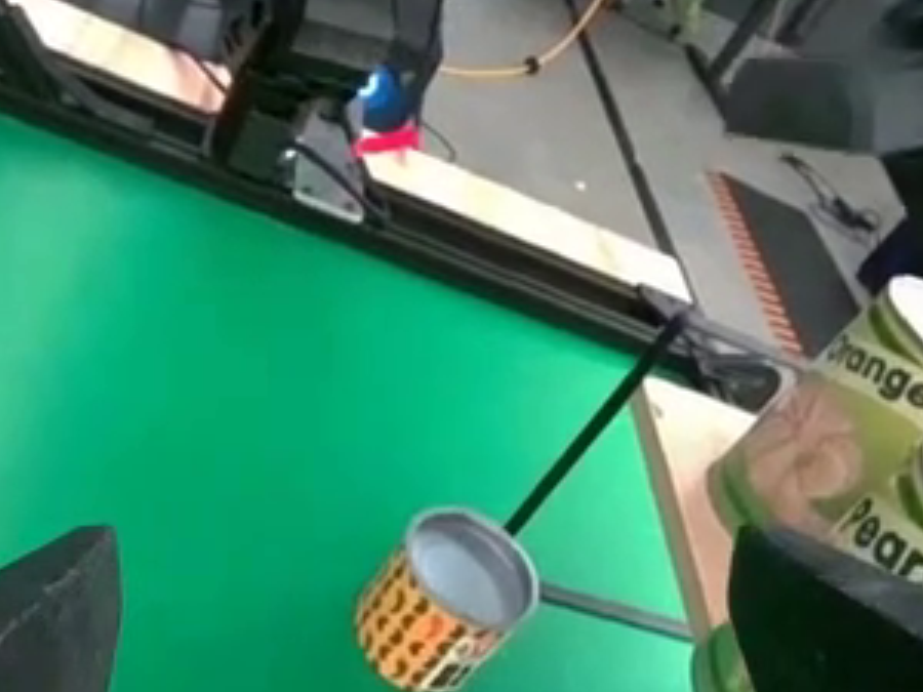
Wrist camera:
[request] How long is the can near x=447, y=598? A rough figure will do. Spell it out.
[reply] eight centimetres
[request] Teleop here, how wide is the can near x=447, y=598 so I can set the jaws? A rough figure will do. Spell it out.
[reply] six centimetres
